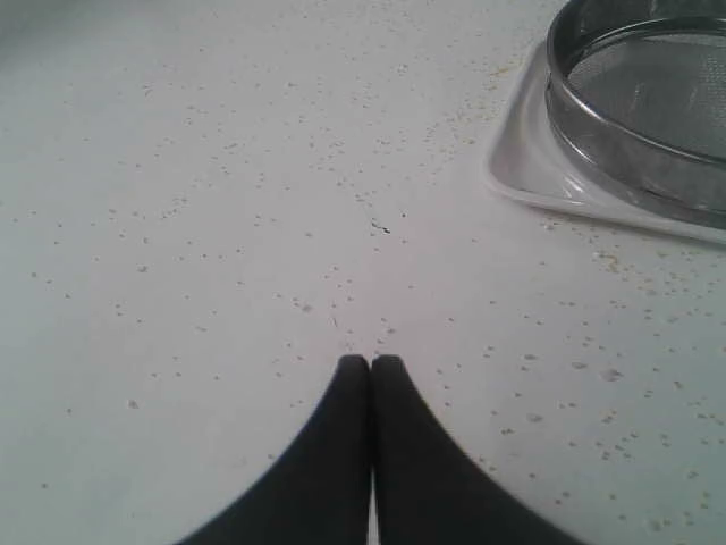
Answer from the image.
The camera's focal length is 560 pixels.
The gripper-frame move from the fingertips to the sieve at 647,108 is 17.7 centimeters to the right, 2.9 centimeters up and 26.0 centimeters forward.
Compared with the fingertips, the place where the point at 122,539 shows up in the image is lower.
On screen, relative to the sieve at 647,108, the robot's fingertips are lower.
